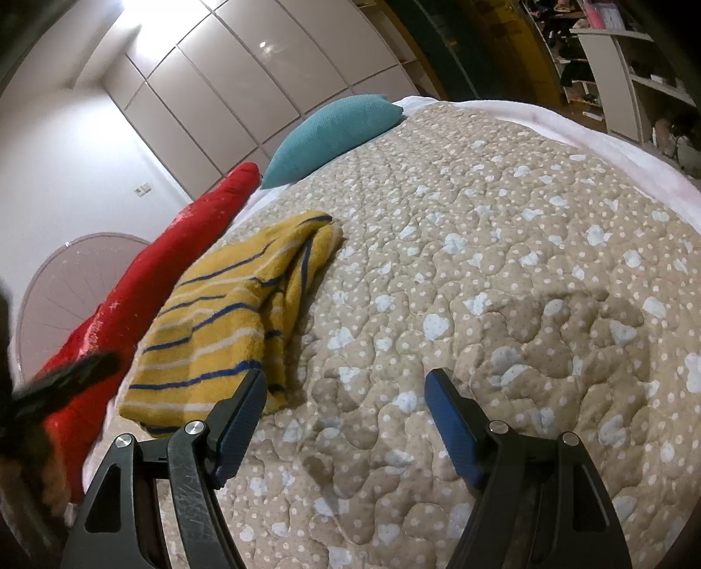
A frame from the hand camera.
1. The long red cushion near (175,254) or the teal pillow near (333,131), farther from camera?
the long red cushion
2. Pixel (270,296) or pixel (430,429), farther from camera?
pixel (270,296)
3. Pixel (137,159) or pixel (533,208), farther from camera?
pixel (137,159)
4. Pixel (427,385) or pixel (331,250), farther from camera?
pixel (331,250)
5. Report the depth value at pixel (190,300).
9.3 inches
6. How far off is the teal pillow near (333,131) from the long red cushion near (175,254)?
22.7 inches
